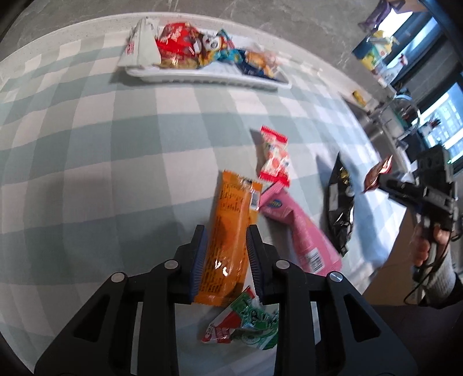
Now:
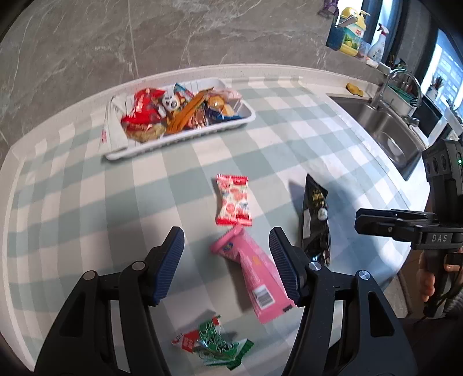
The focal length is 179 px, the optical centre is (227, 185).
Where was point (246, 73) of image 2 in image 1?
[277, 46]
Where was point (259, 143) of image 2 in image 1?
[291, 111]
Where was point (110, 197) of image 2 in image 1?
[121, 122]
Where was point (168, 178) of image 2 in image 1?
[201, 115]
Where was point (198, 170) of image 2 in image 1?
[236, 117]
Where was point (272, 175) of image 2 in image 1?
[303, 144]
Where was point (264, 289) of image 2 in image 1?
[317, 253]
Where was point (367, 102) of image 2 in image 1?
[366, 113]
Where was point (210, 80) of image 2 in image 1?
[245, 40]
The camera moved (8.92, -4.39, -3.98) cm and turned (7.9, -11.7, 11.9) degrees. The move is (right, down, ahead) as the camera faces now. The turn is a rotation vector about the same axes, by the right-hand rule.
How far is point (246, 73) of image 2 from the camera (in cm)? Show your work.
In image 1: (277, 46)
Lens distortion: too large to triangulate
Estimated depth ~ 44.5 cm
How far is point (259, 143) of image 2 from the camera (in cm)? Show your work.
In image 1: (291, 111)
Lens distortion: too large to triangulate
Estimated depth ~ 32.5 cm
